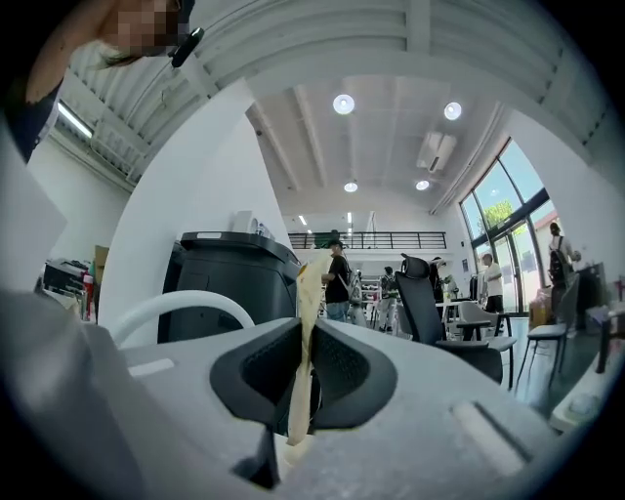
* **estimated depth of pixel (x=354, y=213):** 600.2 cm.
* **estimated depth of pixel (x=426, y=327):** 66.6 cm.
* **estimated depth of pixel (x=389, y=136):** 362.7 cm.
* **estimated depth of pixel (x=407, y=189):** 532.1 cm.
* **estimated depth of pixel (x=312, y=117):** 375.4 cm.
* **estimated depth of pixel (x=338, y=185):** 612.1 cm.
